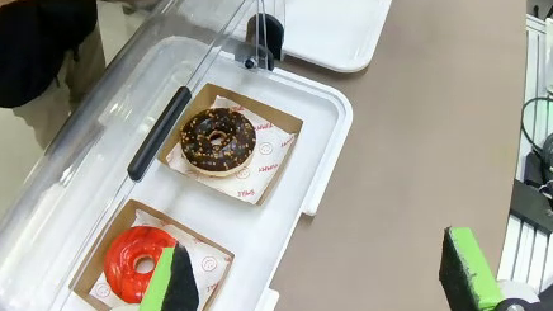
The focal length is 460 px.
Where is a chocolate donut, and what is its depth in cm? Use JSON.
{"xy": [218, 140], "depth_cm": 56.5}
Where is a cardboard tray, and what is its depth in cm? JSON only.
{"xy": [213, 92], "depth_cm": 60.5}
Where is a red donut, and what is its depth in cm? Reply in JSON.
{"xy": [137, 244], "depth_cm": 48.3}
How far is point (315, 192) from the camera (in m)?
0.534
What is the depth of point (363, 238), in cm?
53.4
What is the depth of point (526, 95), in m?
0.845
